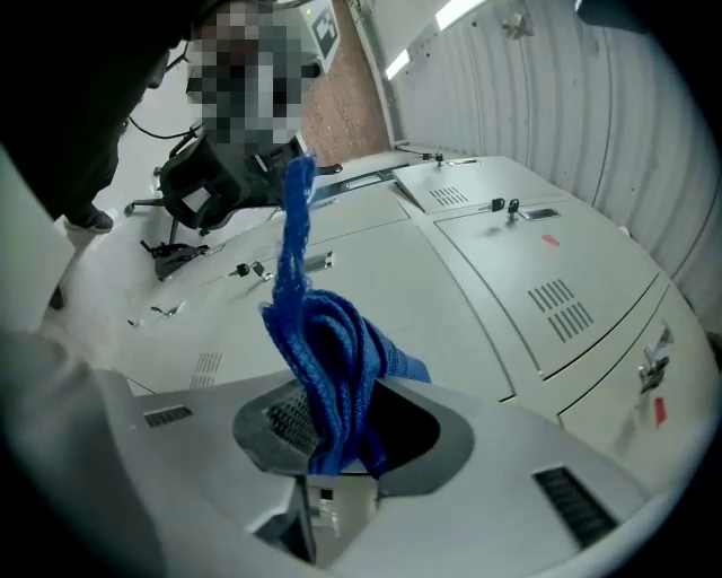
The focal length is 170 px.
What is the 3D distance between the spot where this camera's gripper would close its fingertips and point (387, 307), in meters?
0.083

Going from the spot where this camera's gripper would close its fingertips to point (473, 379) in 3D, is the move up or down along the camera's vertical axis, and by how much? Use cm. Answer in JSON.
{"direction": "down", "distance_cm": 2.1}

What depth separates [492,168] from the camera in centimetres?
34.3

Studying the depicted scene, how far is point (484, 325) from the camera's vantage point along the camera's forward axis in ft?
0.430

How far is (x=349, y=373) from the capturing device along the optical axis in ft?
0.276

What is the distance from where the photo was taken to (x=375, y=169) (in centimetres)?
346.4

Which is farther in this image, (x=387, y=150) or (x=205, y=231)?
(x=387, y=150)

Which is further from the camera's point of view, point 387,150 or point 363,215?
point 387,150

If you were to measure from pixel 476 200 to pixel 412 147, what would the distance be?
4189mm

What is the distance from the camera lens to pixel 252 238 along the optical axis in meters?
0.471

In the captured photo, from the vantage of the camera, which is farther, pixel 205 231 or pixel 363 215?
pixel 205 231

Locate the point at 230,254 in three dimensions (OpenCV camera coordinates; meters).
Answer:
(-0.387, -0.088, 0.444)

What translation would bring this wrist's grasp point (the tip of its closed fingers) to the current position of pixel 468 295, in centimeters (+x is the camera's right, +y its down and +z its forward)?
(12.0, -4.1, 5.1)

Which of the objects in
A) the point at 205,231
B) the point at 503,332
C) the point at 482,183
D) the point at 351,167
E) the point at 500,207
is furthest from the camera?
the point at 351,167

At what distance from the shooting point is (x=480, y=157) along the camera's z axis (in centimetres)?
39.5

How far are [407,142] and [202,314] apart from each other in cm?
495.6

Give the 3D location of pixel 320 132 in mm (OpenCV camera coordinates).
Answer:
(-923, -3720, 3341)

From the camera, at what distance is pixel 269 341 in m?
0.185

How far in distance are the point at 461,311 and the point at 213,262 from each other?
65.6 cm

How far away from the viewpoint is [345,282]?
219mm

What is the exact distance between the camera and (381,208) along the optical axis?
0.349 meters

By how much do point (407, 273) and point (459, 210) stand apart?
0.187m

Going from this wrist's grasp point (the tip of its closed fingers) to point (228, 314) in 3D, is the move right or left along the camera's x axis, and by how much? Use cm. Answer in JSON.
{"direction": "left", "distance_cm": 21.4}

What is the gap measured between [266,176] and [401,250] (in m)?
0.663

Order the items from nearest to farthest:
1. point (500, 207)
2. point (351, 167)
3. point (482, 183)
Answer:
1. point (500, 207)
2. point (482, 183)
3. point (351, 167)

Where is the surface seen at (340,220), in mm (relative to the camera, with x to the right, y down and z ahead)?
(-40, -138, 361)

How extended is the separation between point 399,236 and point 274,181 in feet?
2.033
